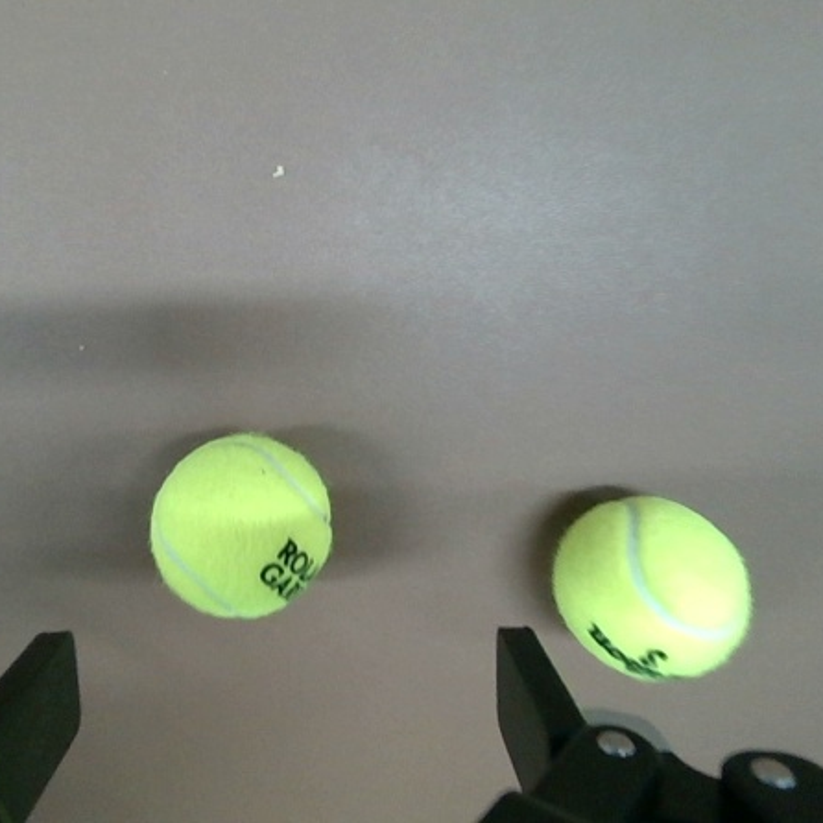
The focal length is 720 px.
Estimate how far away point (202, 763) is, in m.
0.32
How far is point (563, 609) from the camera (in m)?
0.27
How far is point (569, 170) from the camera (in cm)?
27.7
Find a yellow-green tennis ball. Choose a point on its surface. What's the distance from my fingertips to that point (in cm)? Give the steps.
Where the fingertips would meet: at (287, 643), depth ≈ 16.4 cm
Yellow-green tennis ball: at (648, 578), depth ≈ 24.5 cm
Forward = object depth − fingertip depth = 24.5 − 16.4 = 8.1 cm
Right of the fingertips ≈ 11.9 cm
Down from the fingertips ≈ 0.8 cm
Total distance = √(forward² + right² + down²) = √(8.1² + 11.9² + 0.8²) = 14.4 cm
